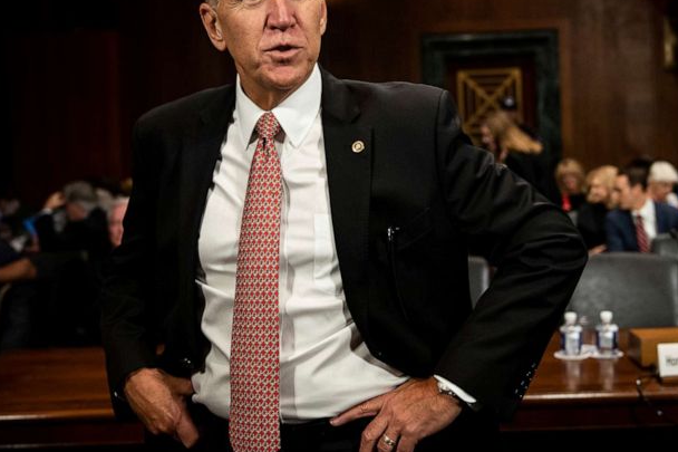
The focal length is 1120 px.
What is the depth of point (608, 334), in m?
3.090
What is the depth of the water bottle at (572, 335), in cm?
308.4
